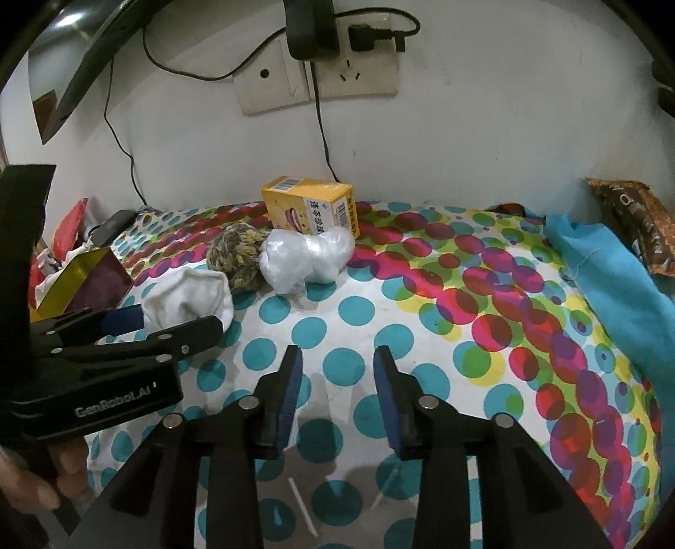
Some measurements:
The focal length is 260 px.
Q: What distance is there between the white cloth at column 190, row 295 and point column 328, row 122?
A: 0.21 meters
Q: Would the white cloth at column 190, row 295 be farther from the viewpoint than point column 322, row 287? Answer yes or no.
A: no
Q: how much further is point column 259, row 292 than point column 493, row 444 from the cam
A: 0.14 meters
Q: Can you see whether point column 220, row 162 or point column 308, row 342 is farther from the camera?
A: point column 220, row 162
